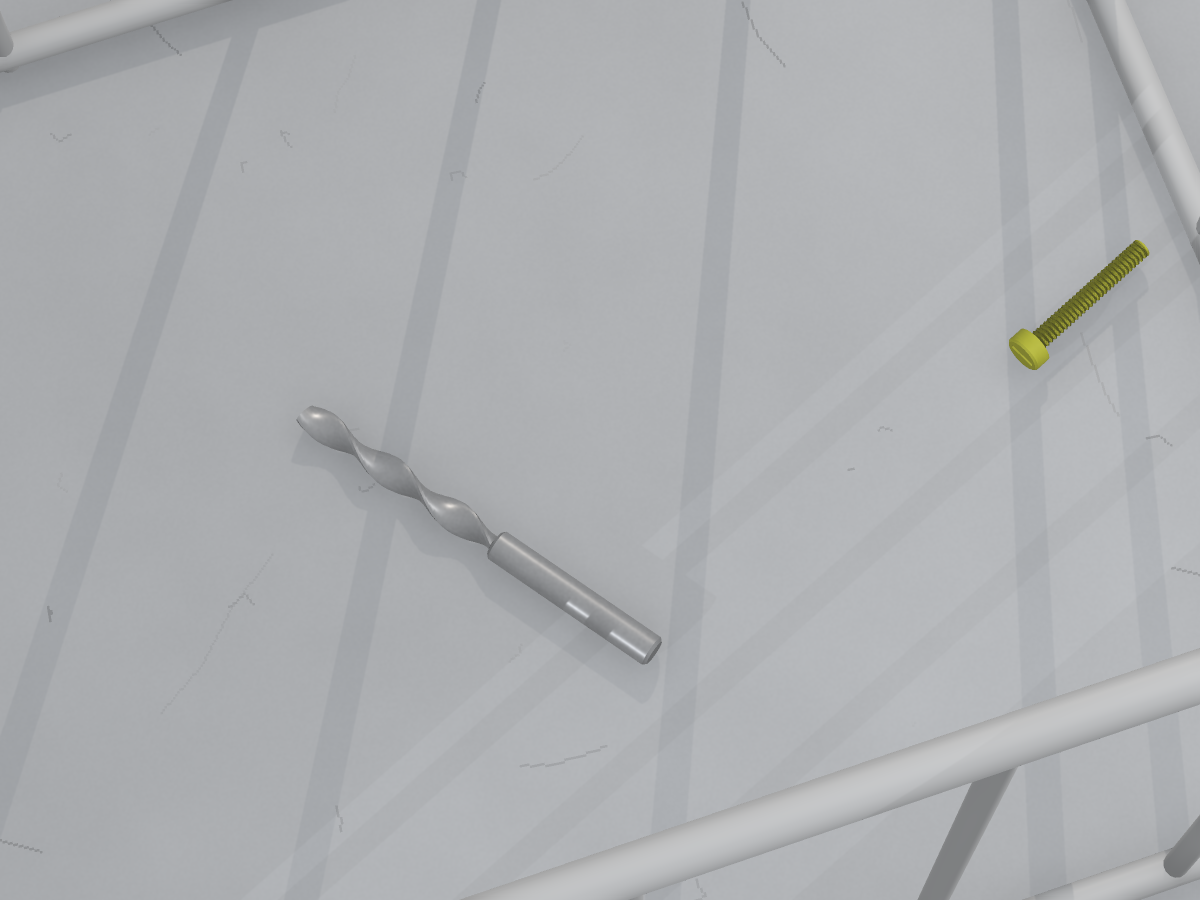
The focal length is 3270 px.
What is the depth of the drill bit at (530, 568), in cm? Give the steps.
True span ≈ 8.0 cm
Opposite edges: (302, 412), (655, 653)
Span in the image = √((655 - 302)² + (653 - 412)²) = 427 px
Depth = focal length · true span / span in the image = 3270 · 8.0 / 427 = 61.3 cm
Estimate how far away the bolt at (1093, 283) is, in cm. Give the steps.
True span ≈ 3.3 cm
Opposite edges: (1018, 359), (1137, 240)
Span in the image = √((1137 - 1018)² + (359 - 240)²) = 168 px
Depth = focal length · true span / span in the image = 3270 · 3.3 / 168 = 64.2 cm
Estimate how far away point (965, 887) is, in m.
0.578
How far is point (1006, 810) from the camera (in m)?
0.583
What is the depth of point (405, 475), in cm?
59.7
